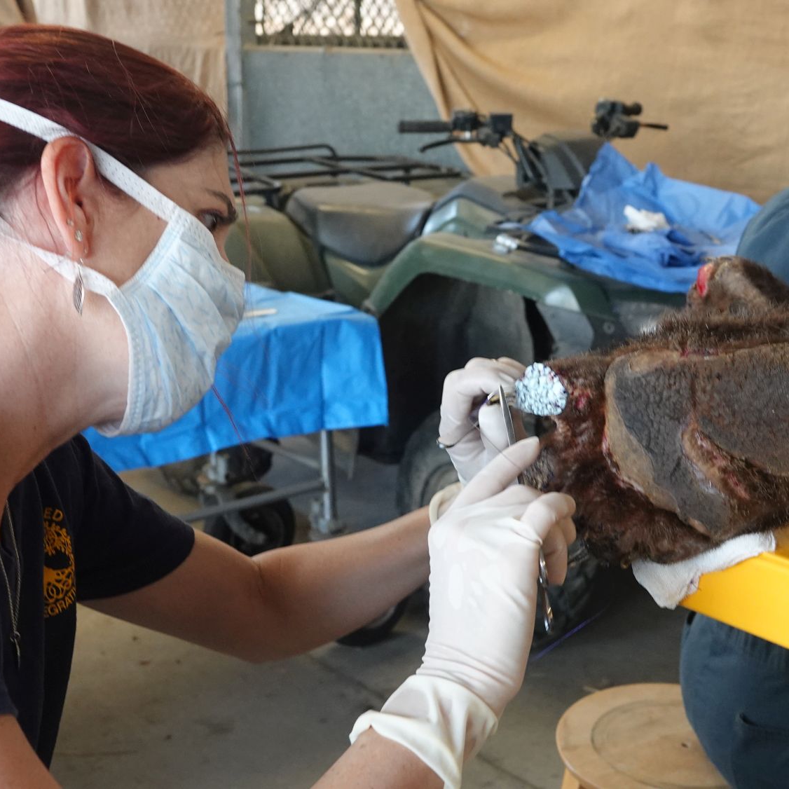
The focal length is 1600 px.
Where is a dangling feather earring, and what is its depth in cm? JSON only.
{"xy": [77, 273], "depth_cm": 88.9}
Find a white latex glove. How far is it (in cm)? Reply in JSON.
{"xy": [474, 416], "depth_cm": 99.8}
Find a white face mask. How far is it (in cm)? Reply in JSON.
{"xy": [147, 304], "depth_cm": 92.2}
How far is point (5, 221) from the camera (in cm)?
87.7
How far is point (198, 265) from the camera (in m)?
0.94
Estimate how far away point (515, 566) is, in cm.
82.6
